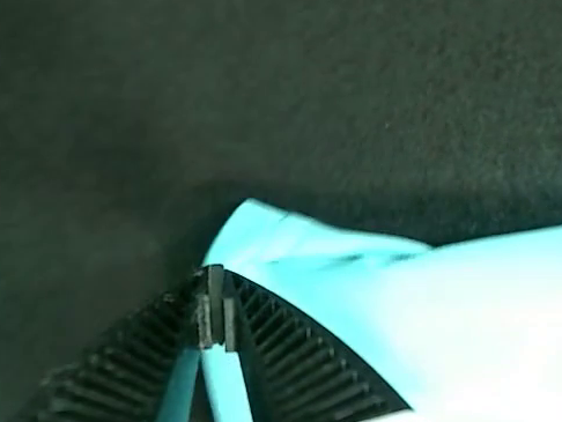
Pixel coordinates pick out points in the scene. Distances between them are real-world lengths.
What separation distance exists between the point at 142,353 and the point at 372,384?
4.2 centimetres

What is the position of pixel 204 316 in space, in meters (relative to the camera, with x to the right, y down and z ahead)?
(-0.017, 0.023, 0.117)

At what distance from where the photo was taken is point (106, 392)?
88 millimetres

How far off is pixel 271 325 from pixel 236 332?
0.011 meters

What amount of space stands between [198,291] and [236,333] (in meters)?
0.015

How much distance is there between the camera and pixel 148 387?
8.9cm

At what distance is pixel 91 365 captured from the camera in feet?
0.304

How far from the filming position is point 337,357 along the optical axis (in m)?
0.097

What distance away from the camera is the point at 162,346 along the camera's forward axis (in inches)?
3.91

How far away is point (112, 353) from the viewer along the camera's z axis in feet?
0.312

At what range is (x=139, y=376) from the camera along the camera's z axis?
9.2 cm

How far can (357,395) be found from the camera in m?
0.089

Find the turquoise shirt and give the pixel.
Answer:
(487,320)

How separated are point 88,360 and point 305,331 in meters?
0.041

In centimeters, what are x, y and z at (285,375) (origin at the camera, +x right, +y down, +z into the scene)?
(0.1, 2.9, 9.3)
